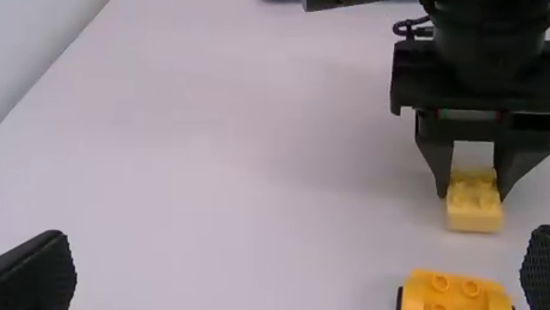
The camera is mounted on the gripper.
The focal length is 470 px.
**Question:** In which direction and by how much should the end effector translate sideways to align with the yellow block at [473, 199] in cm? A rough figure will do. Return JSON. Use signs: + is right.
**Answer:** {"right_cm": 11}

**Question:** Let me know the depth of the yellow block at [473, 199]. Give it in cm. A rough figure will do. Return JSON.
**Answer:** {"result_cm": 29}

